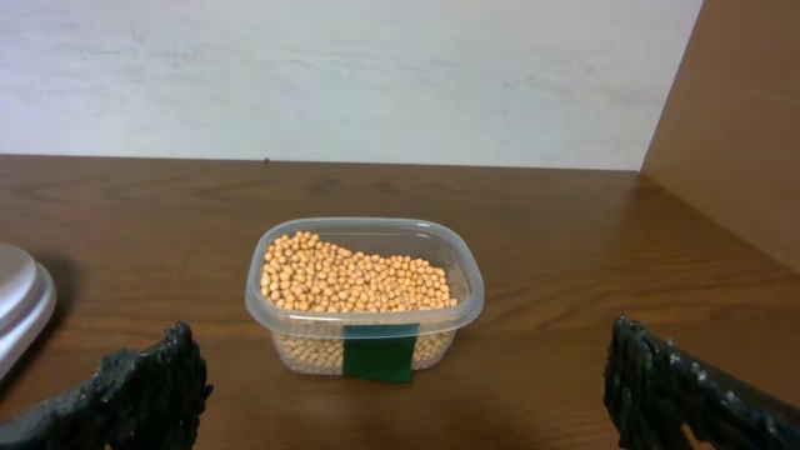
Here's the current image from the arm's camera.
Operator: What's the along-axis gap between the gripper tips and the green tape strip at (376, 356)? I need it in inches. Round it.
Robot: I'd say 5 inches.
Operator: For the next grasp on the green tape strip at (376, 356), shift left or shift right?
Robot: Left!
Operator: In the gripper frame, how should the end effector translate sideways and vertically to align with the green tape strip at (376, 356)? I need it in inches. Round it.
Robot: You'd move 1 inch left and 5 inches down.
